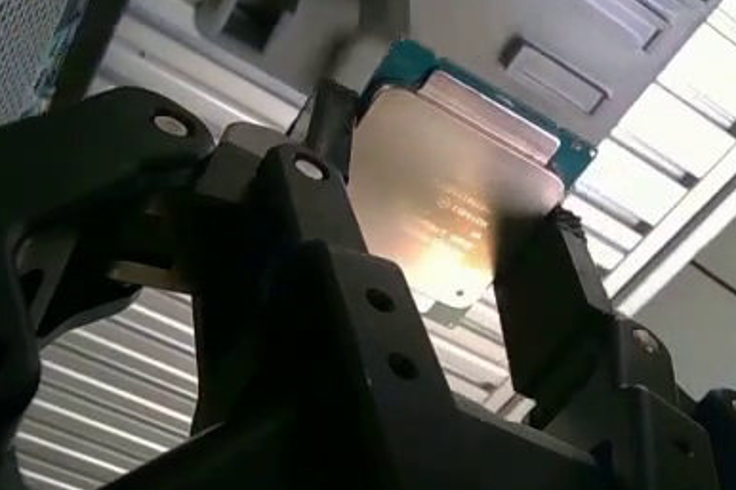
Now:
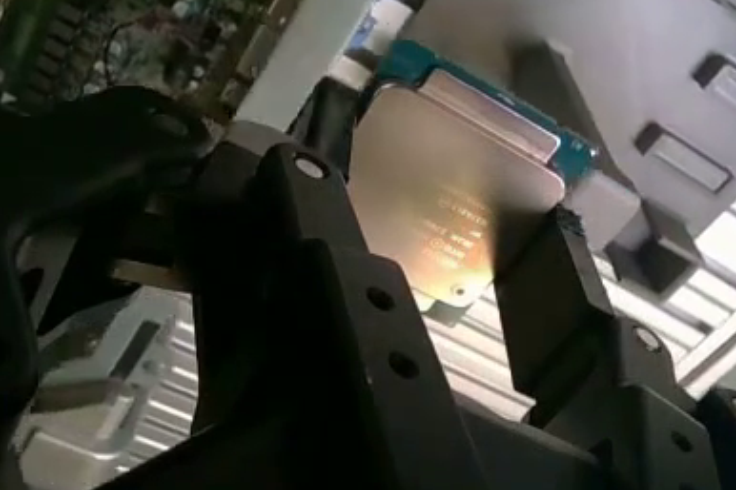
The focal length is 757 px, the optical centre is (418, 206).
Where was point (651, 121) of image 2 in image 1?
[514, 33]
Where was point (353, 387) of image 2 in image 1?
on the gripper
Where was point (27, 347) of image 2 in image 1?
on the gripper
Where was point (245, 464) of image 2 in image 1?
on the gripper
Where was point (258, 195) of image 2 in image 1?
on the gripper
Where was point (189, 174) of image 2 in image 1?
on the gripper
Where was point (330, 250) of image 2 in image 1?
on the gripper
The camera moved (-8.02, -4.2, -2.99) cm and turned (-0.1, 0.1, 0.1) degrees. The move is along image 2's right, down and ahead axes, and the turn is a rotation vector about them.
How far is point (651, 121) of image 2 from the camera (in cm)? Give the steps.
Same point in image 1: (514, 33)
Lens distortion: small
Without the rotation = (514, 33) rotated by (0.1, -0.1, -0.1) degrees = (512, 31)
Disparity in x = 512 - 651 = -139 px
Pixels from centre = 512 - 418 = 94 px
Depth = (focal length * move right - pixels from centre * move ahead) / disparity = (757 * (-8.02) - 94 * (-2.99)) / (-139) = (-6071.14 - (-281.06)) / (-139) = -5790.08 / (-139) = 41.7 cm
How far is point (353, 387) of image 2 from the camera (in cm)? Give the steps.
Same point in image 1: it moves with the camera, so can't triangulate
Estimated depth: about 7.3 cm
